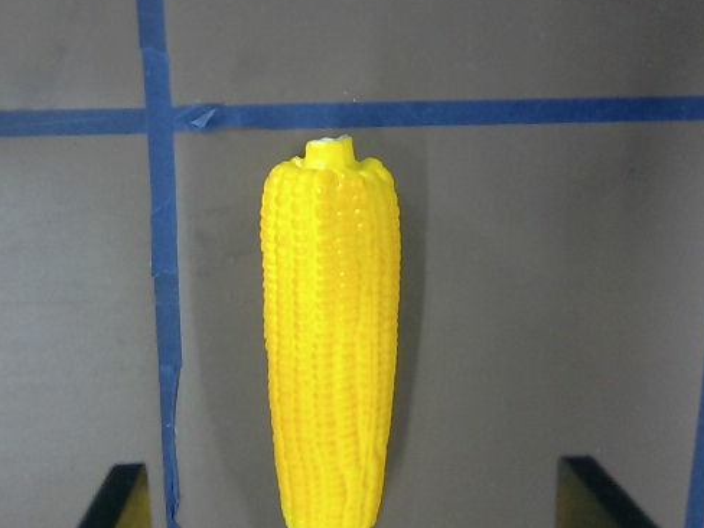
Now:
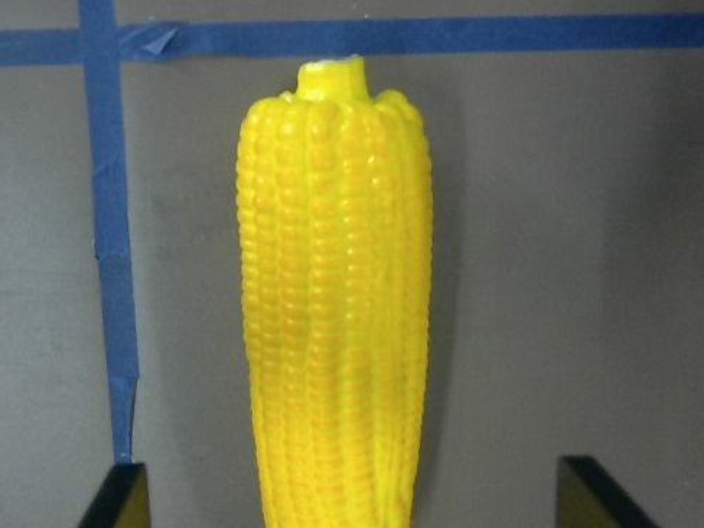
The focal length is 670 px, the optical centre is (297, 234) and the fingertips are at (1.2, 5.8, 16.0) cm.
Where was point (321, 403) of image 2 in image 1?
[320, 380]
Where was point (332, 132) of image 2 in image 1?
[330, 191]
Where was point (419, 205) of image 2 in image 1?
[390, 241]
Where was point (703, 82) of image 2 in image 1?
[602, 148]
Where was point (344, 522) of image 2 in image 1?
[336, 468]
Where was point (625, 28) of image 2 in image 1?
[543, 108]
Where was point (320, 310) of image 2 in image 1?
[321, 315]
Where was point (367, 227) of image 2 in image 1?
[353, 257]
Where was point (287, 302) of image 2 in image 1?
[297, 309]
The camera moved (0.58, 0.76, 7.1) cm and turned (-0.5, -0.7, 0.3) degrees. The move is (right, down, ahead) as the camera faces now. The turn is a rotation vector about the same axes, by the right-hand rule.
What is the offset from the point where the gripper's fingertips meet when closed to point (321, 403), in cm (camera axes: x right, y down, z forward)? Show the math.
Match in image 1: (320, 380)
Lens distortion: small
Corrected for the turn = (320, 380) rotated by (0.5, 0.7, -0.3) degrees = (329, 374)
Shift in y = 374 − 403 = -29 px
Pixels from centre = 374 − 234 = 140 px
Depth = (focal length × move down − pixels from centre × move ahead) / shift = (670 × 0.76 − 140 × 7.1) / (-29) = (509.2 − 994) / (-29) = -484.8 / (-29) = 16.7 cm
Right of the camera = (x − centre x) × depth / focal length = (321 − 297) × 16.7 / 670 = 0.6 cm
Down from the camera = (y − centre y) × depth / focal length = (403 − 234) × 16.7 / 670 = 4.2 cm
From the fingertips = (right, down, depth) − fingertips = (0.6, 4.2, 16.7) − (1.2, 5.8, 16.0) = (-0.6, -1.6, 0.7) cm
If I closed now, would that point be between the fingertips? maybe
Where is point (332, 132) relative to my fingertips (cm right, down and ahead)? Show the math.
Match in image 1: (330, 191)
Lens distortion: small
Corrected for the turn = (330, 191) rotated by (0.5, 0.7, -0.3) degrees = (338, 185)
Shift in y = 185 − 132 = 53 px
Pixels from centre = 185 − 234 = -49 px
Depth = (focal length × move down − pixels from centre × move ahead) / shift = (670 × 0.76 − (-49) × 7.1) / 53 = (509.2 − (-347.9)) / 53 = 857.1 / 53 = 16.2 cm
Right of the camera = (x − centre x) × depth / focal length = (332 − 297) × 16.2 / 670 = 0.8 cm
Down from the camera = (y − centre y) × depth / focal length = (132 − 234) × 16.2 / 670 = -2.5 cm
From the fingertips = (right, down, depth) − fingertips = (0.8, -2.5, 16.2) − (1.2, 5.8, 16.0) = (-0.4, -8.3, 0.2) cm
If I closed now, would that point be between the fingertips? no
